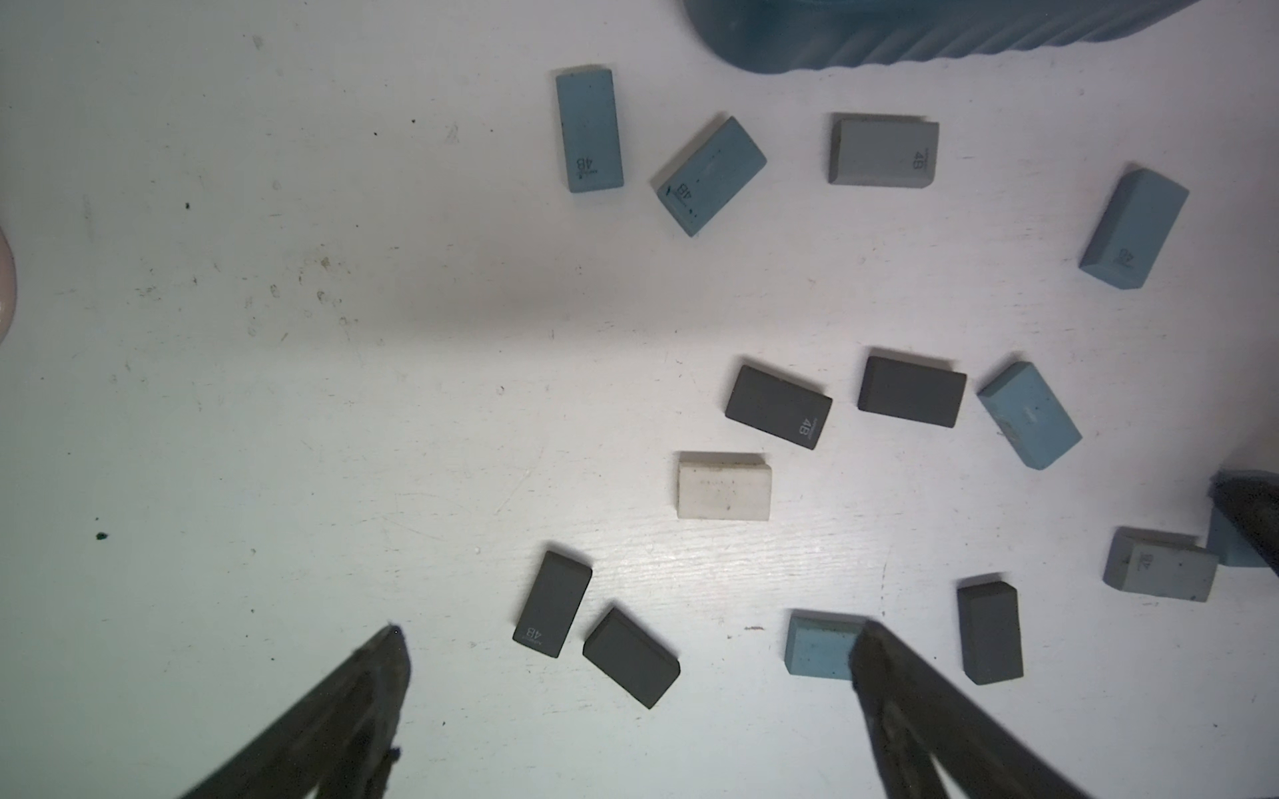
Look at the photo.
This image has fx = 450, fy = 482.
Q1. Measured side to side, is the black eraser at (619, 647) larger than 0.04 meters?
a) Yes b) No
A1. b

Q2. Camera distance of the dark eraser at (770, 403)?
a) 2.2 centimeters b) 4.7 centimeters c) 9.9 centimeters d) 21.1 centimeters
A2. d

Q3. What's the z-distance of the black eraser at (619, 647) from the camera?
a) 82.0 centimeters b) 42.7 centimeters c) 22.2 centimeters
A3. c

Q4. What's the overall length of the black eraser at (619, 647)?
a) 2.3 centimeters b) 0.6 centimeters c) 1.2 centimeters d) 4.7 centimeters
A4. d

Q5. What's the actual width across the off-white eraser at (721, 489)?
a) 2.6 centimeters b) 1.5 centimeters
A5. a

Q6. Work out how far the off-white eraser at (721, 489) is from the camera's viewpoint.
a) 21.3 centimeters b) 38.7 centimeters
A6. a

